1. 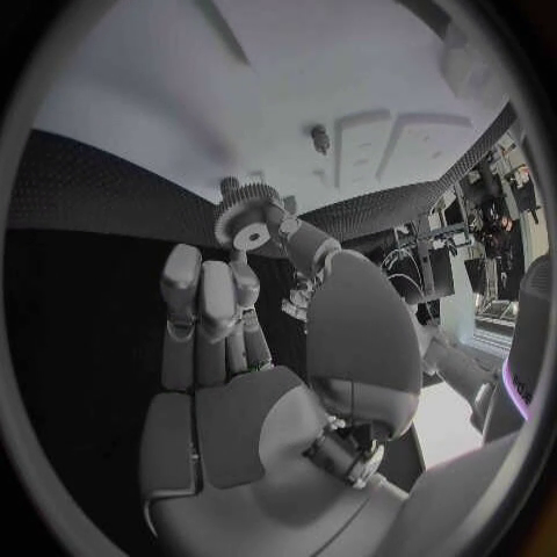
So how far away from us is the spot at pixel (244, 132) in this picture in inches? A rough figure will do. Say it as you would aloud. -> Four inches
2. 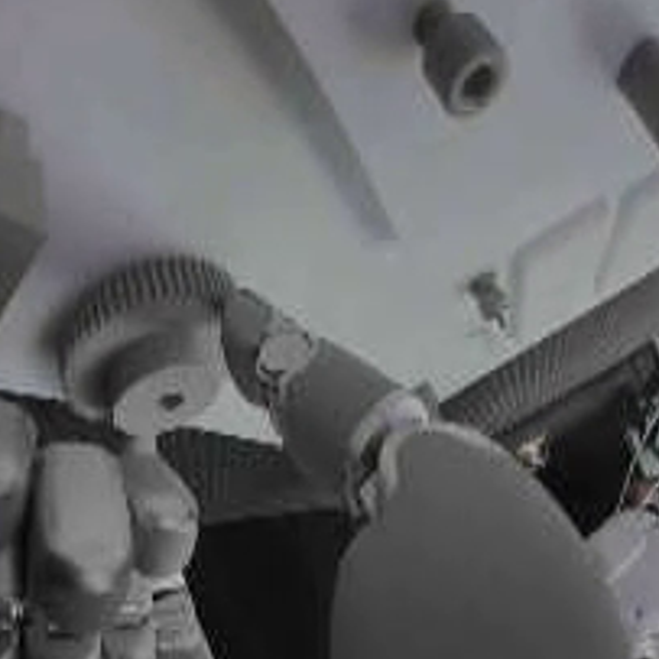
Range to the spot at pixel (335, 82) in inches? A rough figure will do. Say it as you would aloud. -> Three inches
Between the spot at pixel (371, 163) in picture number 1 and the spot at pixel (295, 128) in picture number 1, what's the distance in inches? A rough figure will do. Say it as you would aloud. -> Four inches
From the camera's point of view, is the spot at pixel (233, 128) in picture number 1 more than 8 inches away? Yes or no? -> No
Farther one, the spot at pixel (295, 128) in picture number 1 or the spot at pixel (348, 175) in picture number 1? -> The spot at pixel (348, 175) in picture number 1
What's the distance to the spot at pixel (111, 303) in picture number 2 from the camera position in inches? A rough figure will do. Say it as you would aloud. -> Four inches
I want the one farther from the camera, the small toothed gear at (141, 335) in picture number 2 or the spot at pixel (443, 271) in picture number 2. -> The spot at pixel (443, 271) in picture number 2
